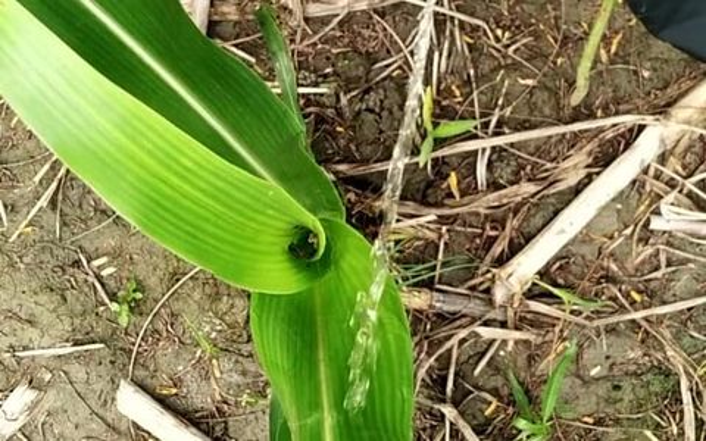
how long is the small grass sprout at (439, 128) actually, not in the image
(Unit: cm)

4.2

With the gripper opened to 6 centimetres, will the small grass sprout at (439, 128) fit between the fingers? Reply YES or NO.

YES

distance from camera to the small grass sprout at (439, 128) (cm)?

98.4

